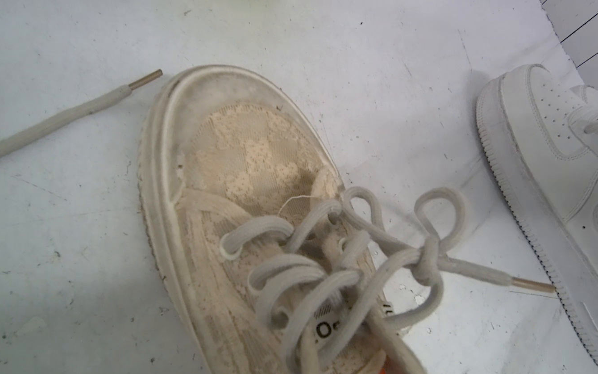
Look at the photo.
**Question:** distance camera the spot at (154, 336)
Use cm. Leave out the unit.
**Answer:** 13

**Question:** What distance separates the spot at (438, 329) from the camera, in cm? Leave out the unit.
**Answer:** 19

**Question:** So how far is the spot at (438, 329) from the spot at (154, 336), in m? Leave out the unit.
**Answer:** 0.17

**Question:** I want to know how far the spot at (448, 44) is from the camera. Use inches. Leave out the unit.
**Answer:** 13

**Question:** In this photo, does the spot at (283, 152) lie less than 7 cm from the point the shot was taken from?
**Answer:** no

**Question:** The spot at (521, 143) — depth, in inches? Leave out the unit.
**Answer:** 10

